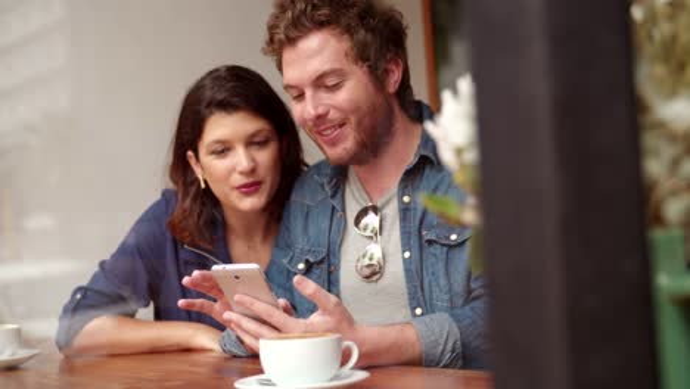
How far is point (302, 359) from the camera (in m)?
1.965
